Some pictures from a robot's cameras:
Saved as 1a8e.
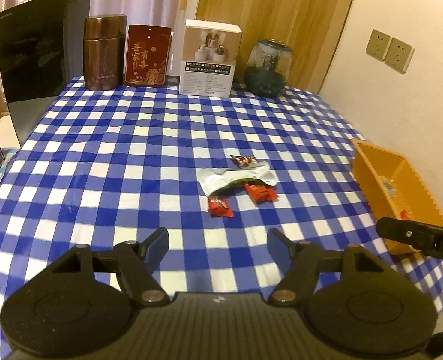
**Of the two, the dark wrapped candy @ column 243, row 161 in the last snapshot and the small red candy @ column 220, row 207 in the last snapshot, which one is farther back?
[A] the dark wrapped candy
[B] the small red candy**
[A] the dark wrapped candy

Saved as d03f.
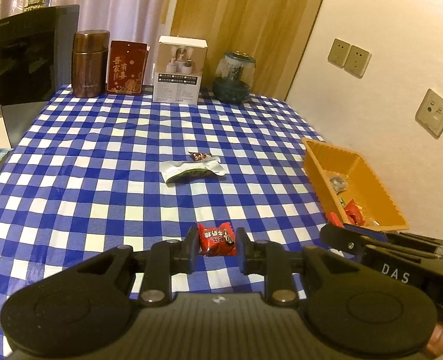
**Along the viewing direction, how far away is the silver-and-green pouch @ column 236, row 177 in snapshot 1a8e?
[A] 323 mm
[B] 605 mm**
[A] 323 mm

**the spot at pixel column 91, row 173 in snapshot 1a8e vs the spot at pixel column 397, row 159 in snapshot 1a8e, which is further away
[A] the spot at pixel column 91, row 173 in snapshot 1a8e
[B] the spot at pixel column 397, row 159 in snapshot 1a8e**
[B] the spot at pixel column 397, row 159 in snapshot 1a8e

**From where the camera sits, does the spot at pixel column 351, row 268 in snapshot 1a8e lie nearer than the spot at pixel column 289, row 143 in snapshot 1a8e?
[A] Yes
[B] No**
[A] Yes

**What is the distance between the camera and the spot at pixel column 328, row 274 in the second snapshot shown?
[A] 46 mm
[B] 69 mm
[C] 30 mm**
[B] 69 mm

